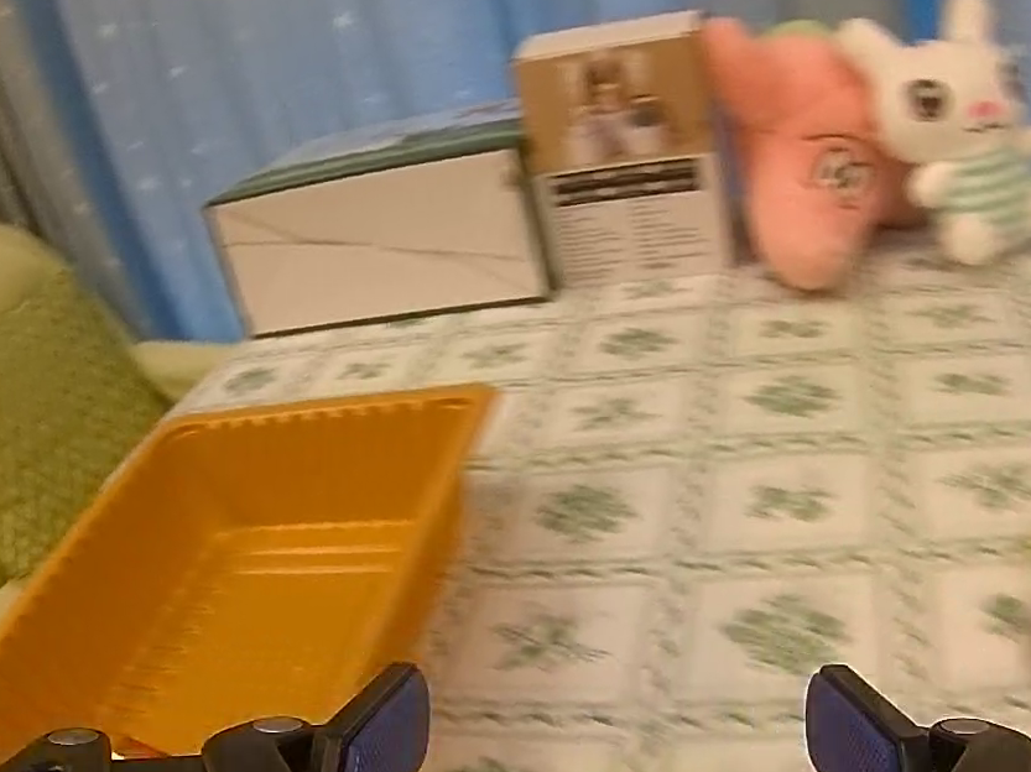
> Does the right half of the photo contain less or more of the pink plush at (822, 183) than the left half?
more
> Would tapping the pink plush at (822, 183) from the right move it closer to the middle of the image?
yes
